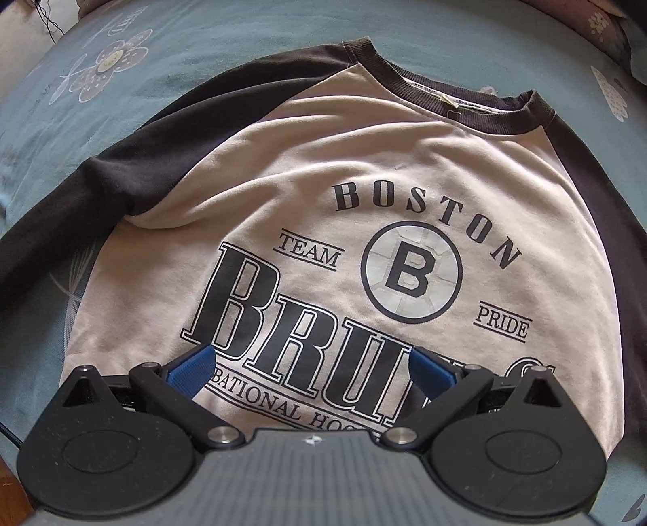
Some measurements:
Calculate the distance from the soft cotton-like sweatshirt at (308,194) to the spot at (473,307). About 12.3cm, straight-line.
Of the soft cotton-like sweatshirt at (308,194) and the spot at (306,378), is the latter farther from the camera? no
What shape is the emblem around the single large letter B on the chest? The emblem is a circle.
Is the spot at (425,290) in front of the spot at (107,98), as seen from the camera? yes
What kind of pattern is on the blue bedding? Pale flowers and leaves
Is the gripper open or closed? Open
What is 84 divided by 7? 84 divided by 7 is 12.
